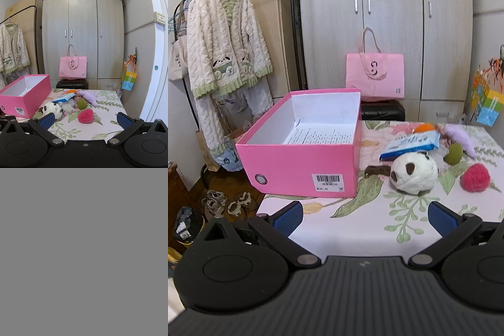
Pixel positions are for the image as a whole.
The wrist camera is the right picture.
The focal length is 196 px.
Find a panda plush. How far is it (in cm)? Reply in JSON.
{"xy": [413, 174], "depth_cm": 29.8}
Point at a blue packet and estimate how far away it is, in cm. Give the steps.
Pixel: (410, 146)
Endpoints: (383, 151), (440, 137)
Size in the image = √((440 − 383)² + (151 − 137)²) = 59 px
Physical size ≈ 12.4 cm
Depth = focal length × physical size / size in the image = 196 × 12.4 / 59 = 41.2 cm
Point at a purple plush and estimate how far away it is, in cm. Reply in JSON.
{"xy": [459, 137], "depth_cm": 41.4}
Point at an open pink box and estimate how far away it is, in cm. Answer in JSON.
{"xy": [306, 163], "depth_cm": 28.8}
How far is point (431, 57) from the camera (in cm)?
102.2
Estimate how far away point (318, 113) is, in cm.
53.8
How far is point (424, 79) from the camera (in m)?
1.105
